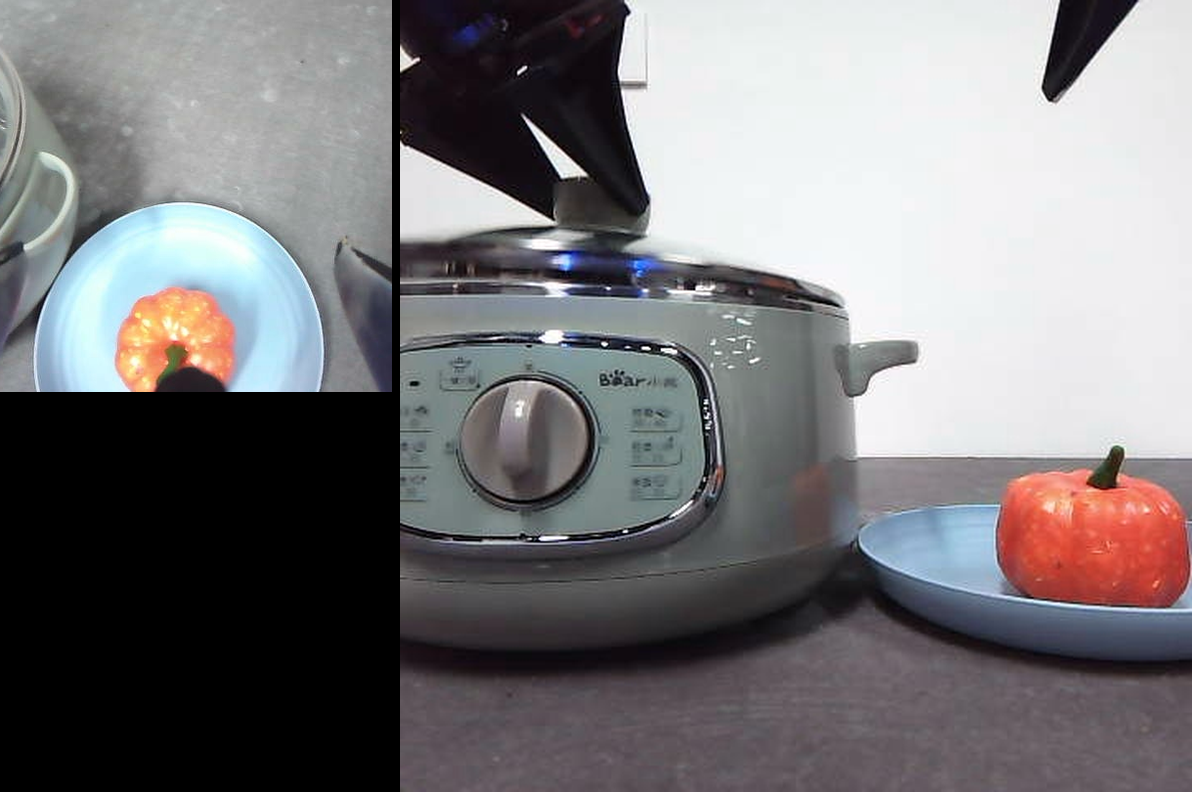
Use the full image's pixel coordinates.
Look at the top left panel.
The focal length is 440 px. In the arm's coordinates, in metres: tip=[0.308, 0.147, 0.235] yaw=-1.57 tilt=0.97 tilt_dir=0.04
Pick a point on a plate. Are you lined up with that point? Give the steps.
Plate: at (253, 259)
Spot straight below the gripper: (193, 364)
Gap right in the image ≈ 0.047 m
Gap up in the image ≈ 0.084 m
Image right, in the arm's axes = (cos(yaw), sin(yaw)) = (cos(-1.57), sin(-1.57)) = (0.001, -1.000)
Image up, in the arm's axes = (-sin(yaw), cos(yaw)) = (1.000, 0.001)
Move = gap right * image right + gap up * image up = 0.047 * (0.001, -1.000) + 0.084 * (1.000, 0.001) = (0.084, -0.047) m
Target = tip + move = (0.308, 0.147) + (0.084, -0.047) = (0.392, 0.100) m
Distance to move = sqrt(0.084^2 + (-0.047)^2) = 0.096 m
Lined up (within 0.02 m)? 0.096 >= 0.02, so no
